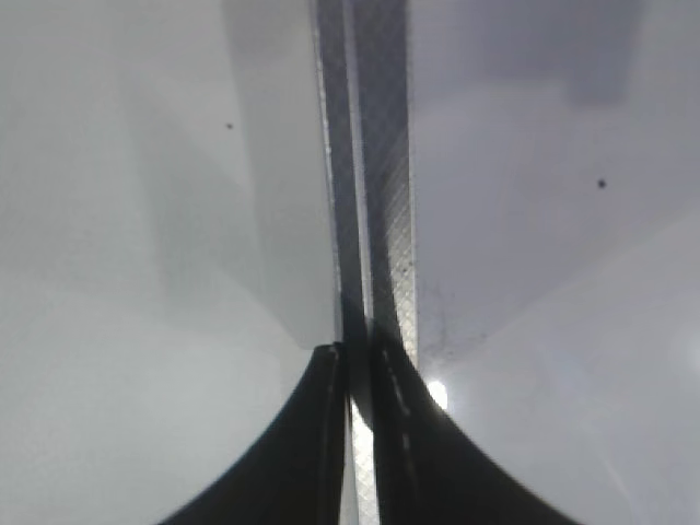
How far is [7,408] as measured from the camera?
0.161 metres

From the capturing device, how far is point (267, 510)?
6.3cm

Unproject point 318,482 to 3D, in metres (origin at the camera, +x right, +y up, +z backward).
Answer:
(-0.004, -0.030, -0.070)

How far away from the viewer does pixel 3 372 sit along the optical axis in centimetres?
15.6

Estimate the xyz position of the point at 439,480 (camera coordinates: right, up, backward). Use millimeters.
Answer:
(11, -30, -70)

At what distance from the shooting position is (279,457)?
75mm

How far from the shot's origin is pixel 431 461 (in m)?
0.075

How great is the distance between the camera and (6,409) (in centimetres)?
16.1

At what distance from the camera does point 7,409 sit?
0.161m

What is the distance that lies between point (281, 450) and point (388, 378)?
0.094 feet

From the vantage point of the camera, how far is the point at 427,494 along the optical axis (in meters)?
0.067

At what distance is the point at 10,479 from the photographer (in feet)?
0.564

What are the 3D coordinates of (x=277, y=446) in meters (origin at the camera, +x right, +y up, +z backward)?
(-0.011, -0.029, -0.078)
